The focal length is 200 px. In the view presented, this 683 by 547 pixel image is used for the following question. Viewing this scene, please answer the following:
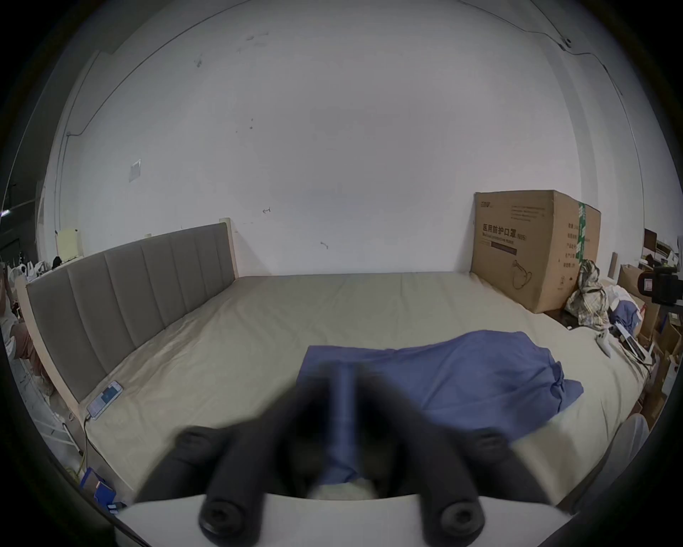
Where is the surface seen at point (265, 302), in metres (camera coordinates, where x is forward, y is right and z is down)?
(0.816, -0.328, 0.120)

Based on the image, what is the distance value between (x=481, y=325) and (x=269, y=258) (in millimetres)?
1141

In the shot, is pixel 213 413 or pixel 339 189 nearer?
pixel 213 413

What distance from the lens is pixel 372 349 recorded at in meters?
0.506

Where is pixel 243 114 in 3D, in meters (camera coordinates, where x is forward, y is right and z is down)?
(0.906, -0.618, -1.007)

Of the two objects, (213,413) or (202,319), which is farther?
(202,319)

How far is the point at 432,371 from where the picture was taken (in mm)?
397

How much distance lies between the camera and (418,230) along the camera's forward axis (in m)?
1.091

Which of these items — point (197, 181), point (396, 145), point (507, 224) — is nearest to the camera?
point (507, 224)

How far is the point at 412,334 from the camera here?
0.558 m

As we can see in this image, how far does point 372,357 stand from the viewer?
0.478 metres

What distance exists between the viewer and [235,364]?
44.7 cm

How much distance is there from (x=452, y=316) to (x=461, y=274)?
1.827ft

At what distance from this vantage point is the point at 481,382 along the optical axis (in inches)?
13.26

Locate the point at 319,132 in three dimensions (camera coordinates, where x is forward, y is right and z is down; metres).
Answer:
(0.945, -0.127, -0.796)

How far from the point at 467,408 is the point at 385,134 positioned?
4.006 feet

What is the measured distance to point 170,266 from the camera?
2.078ft

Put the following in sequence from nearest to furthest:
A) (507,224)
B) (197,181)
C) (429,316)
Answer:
(429,316)
(507,224)
(197,181)

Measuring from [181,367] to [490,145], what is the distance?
1.811m

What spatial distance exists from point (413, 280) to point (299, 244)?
671 mm

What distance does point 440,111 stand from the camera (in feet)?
2.776

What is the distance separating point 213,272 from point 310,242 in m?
0.571

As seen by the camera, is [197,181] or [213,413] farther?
[197,181]
